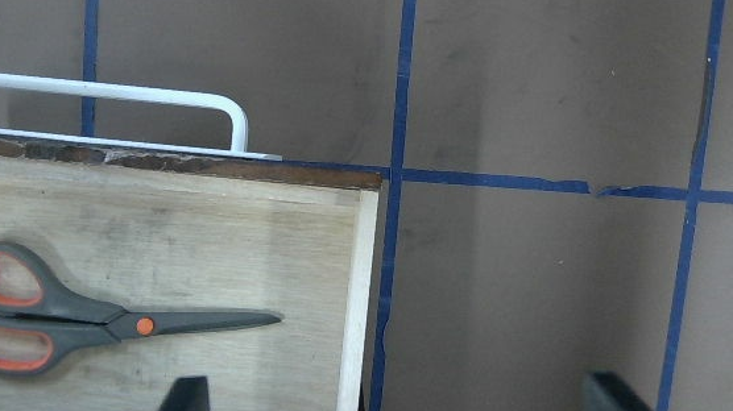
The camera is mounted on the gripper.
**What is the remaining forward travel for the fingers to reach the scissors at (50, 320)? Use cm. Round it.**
21 centimetres

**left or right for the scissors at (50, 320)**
Left

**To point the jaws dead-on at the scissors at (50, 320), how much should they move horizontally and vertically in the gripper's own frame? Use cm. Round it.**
Left: 19 centimetres, then down: 6 centimetres

